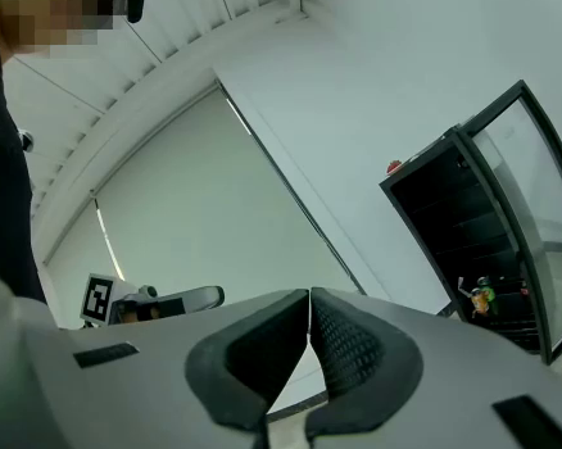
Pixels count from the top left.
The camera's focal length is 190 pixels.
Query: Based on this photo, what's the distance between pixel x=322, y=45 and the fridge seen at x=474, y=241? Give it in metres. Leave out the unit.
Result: 1.72
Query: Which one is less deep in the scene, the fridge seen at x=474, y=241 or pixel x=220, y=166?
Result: fridge seen at x=474, y=241
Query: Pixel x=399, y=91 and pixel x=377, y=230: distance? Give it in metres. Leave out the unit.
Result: 1.00
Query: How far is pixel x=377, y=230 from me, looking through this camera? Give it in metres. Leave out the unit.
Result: 1.06
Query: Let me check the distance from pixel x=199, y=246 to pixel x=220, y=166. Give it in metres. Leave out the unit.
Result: 0.61
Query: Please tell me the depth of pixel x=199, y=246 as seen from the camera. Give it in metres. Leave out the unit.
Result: 1.41
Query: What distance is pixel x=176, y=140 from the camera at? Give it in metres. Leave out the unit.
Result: 1.47
